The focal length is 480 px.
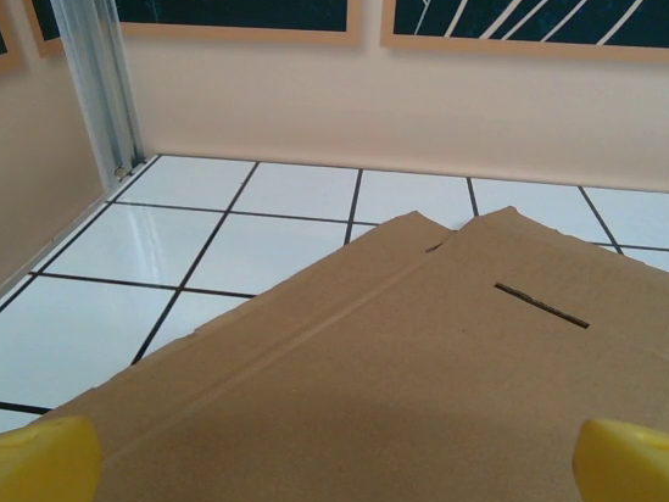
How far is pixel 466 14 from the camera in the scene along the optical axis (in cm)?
41.6

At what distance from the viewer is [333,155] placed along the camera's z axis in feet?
1.62

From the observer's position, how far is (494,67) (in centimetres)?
43.5

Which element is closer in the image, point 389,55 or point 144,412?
point 144,412

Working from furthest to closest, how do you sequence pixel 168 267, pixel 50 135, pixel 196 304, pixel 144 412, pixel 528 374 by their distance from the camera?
pixel 50 135
pixel 168 267
pixel 196 304
pixel 528 374
pixel 144 412

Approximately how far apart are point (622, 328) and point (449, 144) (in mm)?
250

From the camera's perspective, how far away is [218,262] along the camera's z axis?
331 mm

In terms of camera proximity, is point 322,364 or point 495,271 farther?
point 495,271

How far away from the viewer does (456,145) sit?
18.71 inches

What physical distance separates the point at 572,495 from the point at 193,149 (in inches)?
17.84

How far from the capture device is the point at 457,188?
16.98 inches

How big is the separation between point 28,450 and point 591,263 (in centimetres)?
35.1

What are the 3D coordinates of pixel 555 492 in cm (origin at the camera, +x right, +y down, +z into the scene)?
(9.3, 10.2, 19.8)

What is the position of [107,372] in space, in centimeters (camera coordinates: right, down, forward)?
(-11.8, 6.3, 24.7)

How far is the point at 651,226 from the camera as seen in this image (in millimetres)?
386

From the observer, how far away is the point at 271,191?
1.376 ft

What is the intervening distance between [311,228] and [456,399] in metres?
0.18

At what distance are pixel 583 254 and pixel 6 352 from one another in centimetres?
37.4

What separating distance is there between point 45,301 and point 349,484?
21.7cm

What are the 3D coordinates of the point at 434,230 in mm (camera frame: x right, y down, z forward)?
(76, -15, 370)

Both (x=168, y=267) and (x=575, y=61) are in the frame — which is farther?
(x=575, y=61)

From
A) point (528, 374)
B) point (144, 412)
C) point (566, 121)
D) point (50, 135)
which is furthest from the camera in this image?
point (566, 121)

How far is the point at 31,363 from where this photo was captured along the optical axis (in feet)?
0.82
